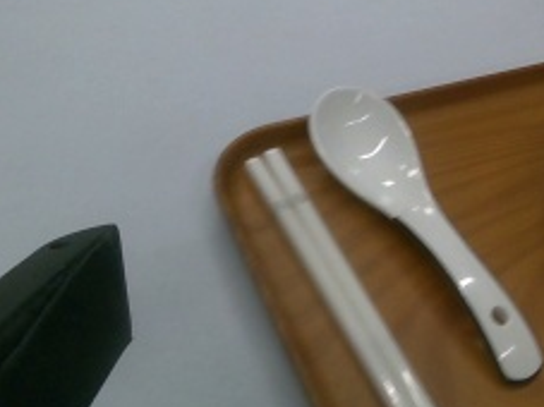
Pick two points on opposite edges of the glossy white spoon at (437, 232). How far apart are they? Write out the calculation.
True span: about 13.4 cm
Edge pixels: (325, 93), (541, 362)
Apparent span = sqrt((541 - 325)^2 + (362 - 93)^2) = 345 px
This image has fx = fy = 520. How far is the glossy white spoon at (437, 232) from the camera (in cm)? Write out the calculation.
Distance = focal length * true span / apparent span = 520 * 13.4 / 345 = 20.2 cm
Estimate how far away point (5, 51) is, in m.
0.271
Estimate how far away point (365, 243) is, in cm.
19.9
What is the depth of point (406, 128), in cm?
22.3
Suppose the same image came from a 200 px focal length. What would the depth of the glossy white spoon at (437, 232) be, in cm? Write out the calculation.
Distance = focal length * true span / apparent span = 200 * 13.4 / 345 = 7.8 cm
